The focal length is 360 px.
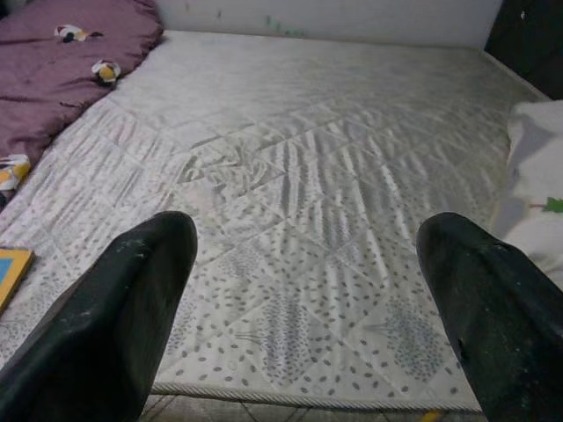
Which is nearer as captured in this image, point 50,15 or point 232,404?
point 232,404

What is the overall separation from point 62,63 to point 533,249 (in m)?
1.09

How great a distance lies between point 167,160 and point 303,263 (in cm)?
35.0

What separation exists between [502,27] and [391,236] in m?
1.13

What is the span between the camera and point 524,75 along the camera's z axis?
44.43 inches

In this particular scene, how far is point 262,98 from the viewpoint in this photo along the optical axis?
914mm

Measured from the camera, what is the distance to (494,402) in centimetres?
6.9

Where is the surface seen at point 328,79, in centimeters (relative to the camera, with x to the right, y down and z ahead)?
(12.3, -38.3, 104.6)

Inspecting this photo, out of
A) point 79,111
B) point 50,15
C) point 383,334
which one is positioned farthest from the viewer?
point 50,15

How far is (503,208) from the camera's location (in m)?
0.54

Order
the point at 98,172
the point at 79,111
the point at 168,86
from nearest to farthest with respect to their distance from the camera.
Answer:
the point at 98,172 → the point at 79,111 → the point at 168,86

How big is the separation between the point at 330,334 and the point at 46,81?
89.3 centimetres

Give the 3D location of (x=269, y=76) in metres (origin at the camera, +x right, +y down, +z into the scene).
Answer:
(-0.048, -0.390, 1.039)

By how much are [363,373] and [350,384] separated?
0.066 feet

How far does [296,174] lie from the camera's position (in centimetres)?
66.9

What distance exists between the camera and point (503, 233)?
0.47 meters

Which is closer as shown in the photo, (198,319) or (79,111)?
(198,319)

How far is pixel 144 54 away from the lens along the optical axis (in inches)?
42.98

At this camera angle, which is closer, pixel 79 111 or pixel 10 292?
pixel 10 292

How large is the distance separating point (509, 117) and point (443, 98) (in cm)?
20.7

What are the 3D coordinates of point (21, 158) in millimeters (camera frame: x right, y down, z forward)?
(-460, -92, 623)

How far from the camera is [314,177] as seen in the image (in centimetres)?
66.7

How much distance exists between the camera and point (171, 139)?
0.74 m
